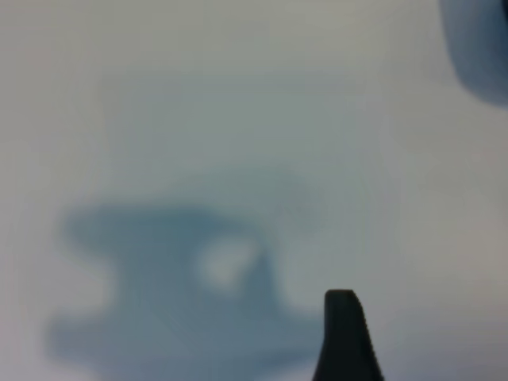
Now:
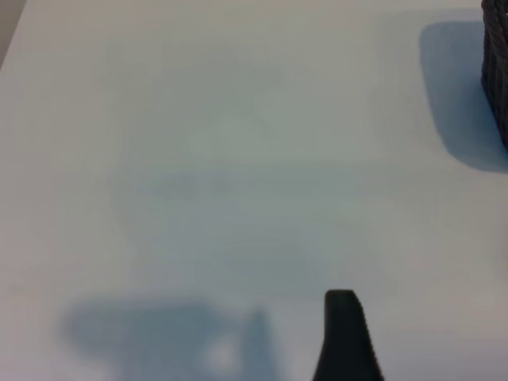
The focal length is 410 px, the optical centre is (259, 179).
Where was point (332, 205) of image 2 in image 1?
[335, 149]
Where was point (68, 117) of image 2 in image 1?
[37, 43]
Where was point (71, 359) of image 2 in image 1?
[62, 311]
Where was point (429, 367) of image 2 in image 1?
[428, 319]
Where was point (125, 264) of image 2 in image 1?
[111, 213]
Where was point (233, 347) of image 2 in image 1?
[229, 299]
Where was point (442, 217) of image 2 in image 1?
[453, 162]
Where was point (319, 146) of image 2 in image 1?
[323, 79]
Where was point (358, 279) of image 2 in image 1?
[359, 229]
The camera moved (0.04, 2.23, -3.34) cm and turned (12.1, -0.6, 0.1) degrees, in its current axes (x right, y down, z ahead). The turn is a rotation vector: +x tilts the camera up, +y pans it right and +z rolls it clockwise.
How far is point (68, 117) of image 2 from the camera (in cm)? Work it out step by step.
Same point in image 1: (37, 43)
Lens distortion: small
Without the rotation = (37, 43) rotated by (-12.1, 0.6, -0.1) degrees = (52, 135)
Shift in y = 135 − 117 = 18 px
Pixels from centre = 135 − 179 = -44 px
Depth = (focal length × move down − pixels from centre × move ahead) / shift = (410 × 2.23 − (-44) × (-3.34)) / 18 = (914.3 − 146.96) / 18 = 767.34 / 18 = 42.6 cm
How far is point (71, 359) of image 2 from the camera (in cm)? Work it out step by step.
Same point in image 1: (62, 311)
Lens distortion: small
Without the rotation = (62, 311) rotated by (-12.1, 0.6, -0.1) degrees = (49, 415)
Shift in y = 415 − 359 = 56 px
Pixels from centre = 415 − 179 = 236 px
Depth = (focal length × move down − pixels from centre × move ahead) / shift = (410 × 2.23 − 236 × (-3.34)) / 56 = (914.3 − (-788.24)) / 56 = 1702.54 / 56 = 30.4 cm
